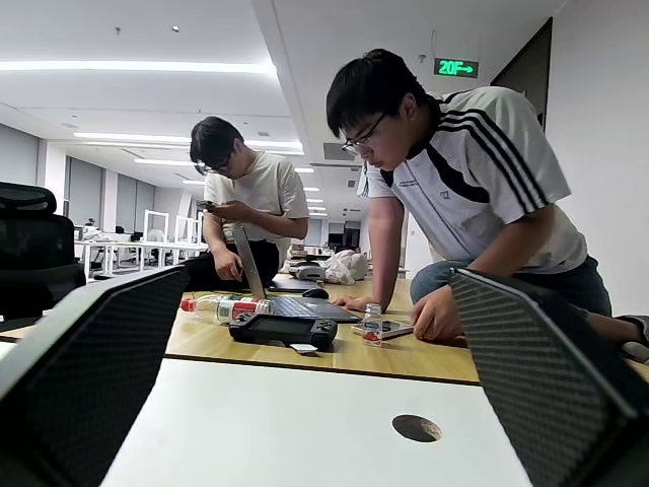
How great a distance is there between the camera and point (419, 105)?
75.2 centimetres

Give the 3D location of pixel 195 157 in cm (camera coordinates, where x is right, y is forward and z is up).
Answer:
(-51.2, 120.2, 40.2)

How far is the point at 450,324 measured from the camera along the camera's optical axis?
63.3cm

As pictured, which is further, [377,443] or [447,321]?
[447,321]

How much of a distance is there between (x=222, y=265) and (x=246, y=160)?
477mm

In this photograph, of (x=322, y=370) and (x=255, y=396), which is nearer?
(x=255, y=396)

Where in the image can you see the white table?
(284, 427)

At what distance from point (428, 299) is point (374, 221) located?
0.40 m

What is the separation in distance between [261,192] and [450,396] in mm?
1155

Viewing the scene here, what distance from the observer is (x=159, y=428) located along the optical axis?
0.30 meters

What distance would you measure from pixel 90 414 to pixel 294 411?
1.065ft

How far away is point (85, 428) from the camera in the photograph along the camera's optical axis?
0.187ft

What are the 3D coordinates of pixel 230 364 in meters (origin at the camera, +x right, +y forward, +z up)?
(-0.145, 0.466, -0.158)

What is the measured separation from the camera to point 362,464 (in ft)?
0.89

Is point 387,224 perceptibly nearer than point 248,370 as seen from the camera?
No

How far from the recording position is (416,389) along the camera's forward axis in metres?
0.42

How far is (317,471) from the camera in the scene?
260 mm

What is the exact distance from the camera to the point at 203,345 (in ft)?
1.78
